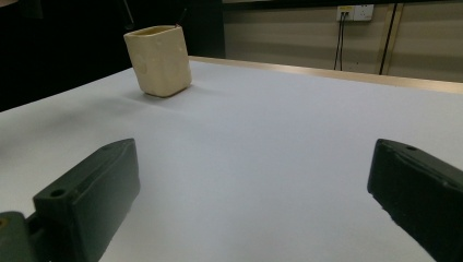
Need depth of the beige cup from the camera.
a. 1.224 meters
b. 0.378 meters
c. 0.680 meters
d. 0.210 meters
b
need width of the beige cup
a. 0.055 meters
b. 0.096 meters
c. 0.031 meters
b
